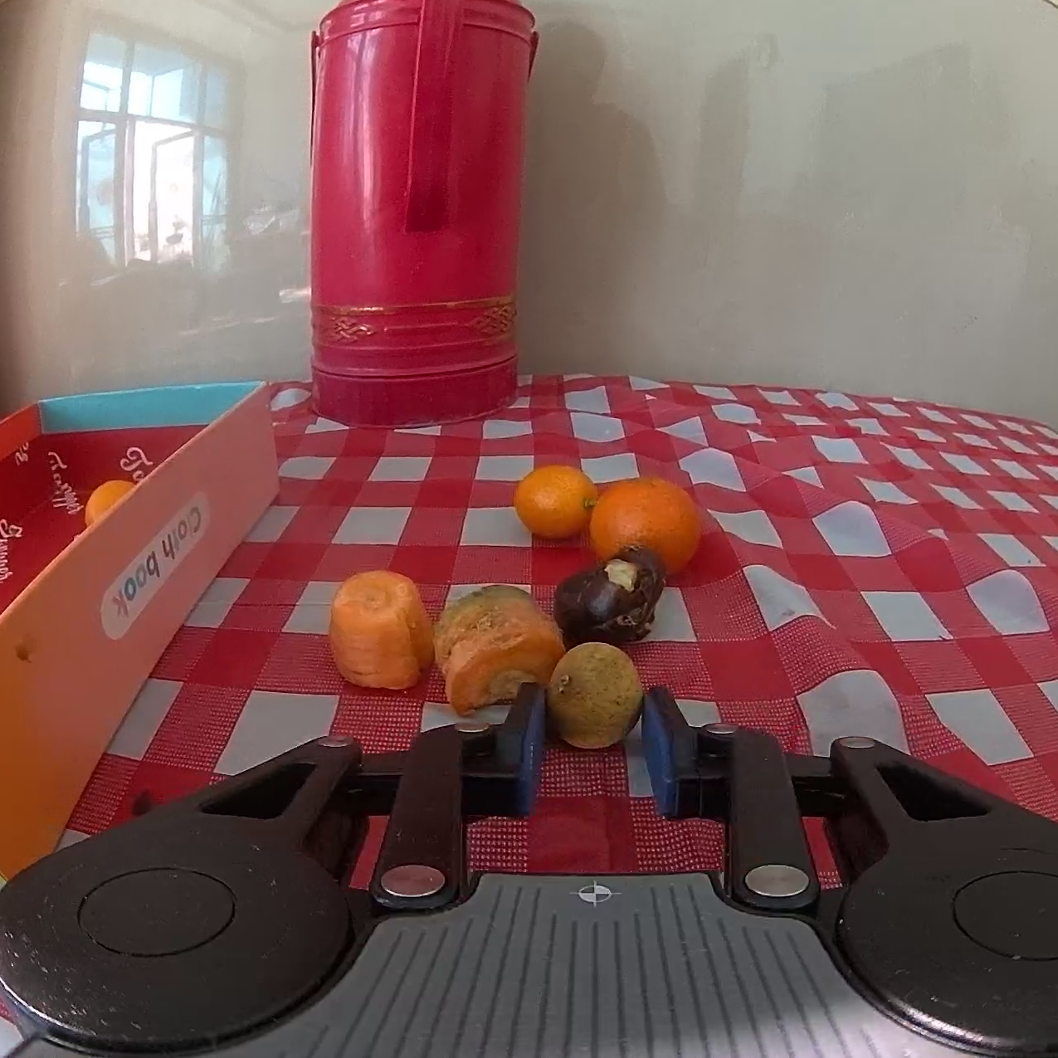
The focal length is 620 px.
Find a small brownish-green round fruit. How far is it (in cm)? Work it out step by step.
Pixel: (597, 695)
Edge pixels: (595, 642), (595, 749)
Apparent size = 749 - 642 = 107 px
Physical size: about 2.8 cm
Distance from the camera = focal length * physical size / apparent size = 620 * 2.8 / 107 = 16.2 cm
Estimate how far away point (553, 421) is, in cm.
38.7
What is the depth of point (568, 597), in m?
0.193
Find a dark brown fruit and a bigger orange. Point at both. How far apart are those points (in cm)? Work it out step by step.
Dark brown fruit: pixel (610, 594), depth: about 18.5 cm
Bigger orange: pixel (645, 522), depth: about 22.3 cm
Difference across the image: about 2.7 cm
Depth difference = 22.3 - 18.5 = 3.8 cm
Straight-line distance = sqrt(difference across the image^2 + depth difference^2) = sqrt(2.7^2 + 3.8^2) = 4.7 cm
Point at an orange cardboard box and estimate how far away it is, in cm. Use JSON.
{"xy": [98, 576], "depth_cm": 13.4}
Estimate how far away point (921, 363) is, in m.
0.547
